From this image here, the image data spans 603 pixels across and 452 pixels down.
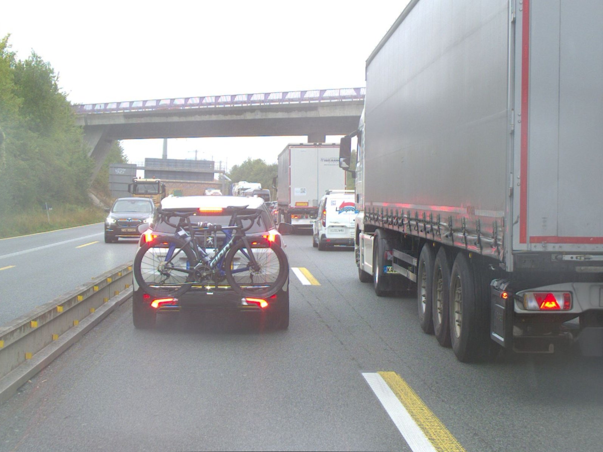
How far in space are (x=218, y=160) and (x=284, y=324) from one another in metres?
2.20

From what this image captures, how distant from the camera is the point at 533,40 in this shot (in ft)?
29.8

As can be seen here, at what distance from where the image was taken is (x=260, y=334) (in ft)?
44.8

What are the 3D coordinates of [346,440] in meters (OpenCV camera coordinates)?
(0.29, 1.35, 8.22)

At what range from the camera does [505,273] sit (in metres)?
9.23

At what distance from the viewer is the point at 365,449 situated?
7.96 metres

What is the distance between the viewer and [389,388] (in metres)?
10.5

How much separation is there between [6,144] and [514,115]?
182ft

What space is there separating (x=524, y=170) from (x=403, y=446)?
88.0 inches

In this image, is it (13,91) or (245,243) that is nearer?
(245,243)

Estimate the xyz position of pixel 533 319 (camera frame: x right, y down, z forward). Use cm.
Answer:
(165, 66, 924)

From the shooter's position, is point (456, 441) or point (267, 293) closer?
point (456, 441)

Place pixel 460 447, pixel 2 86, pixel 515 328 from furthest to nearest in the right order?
pixel 2 86 → pixel 515 328 → pixel 460 447

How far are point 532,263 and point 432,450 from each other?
6.00 feet

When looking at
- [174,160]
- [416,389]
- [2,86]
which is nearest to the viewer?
[416,389]

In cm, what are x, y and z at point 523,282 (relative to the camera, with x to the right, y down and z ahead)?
(158, 40, 922)

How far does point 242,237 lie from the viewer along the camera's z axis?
13.9 metres

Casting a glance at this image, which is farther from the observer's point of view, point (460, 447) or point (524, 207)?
point (524, 207)

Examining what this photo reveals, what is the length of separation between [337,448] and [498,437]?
1508 mm

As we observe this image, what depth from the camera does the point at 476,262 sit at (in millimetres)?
9234

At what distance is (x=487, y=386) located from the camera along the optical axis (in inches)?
364

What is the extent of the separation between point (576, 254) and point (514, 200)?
7.61 feet

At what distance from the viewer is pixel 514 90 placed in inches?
362
